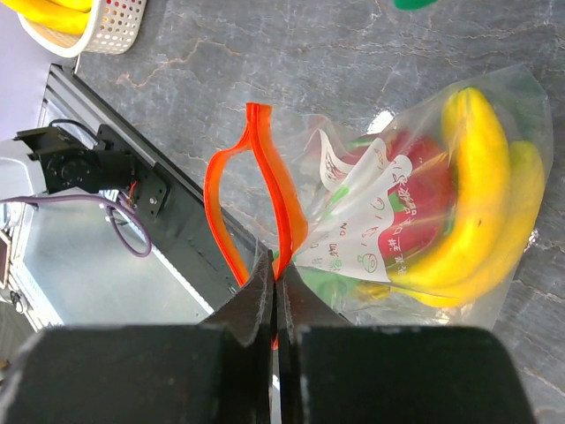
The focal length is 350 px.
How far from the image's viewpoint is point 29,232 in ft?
2.622

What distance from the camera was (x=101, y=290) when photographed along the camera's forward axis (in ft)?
2.147

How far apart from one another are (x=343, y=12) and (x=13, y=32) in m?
0.605

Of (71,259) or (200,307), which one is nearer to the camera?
(200,307)

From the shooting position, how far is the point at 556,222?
28.2 centimetres

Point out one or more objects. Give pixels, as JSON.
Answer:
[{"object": "orange zipper", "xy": [220, 199]}]

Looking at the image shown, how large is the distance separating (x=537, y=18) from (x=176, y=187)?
0.452 metres

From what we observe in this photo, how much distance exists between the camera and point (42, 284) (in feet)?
2.583

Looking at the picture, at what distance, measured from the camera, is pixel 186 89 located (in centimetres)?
48.9

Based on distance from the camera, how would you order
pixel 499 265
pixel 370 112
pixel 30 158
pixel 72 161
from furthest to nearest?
pixel 72 161, pixel 30 158, pixel 370 112, pixel 499 265

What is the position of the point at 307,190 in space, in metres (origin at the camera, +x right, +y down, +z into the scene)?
(0.031, -0.026, 0.396)

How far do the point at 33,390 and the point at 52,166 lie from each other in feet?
1.594

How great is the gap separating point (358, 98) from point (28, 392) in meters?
0.371

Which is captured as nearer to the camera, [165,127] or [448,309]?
[448,309]

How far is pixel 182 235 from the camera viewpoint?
0.519 metres

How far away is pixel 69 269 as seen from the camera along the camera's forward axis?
0.716 m

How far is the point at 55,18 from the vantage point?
1.781ft

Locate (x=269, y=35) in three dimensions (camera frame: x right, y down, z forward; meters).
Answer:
(-0.013, -0.211, 0.408)
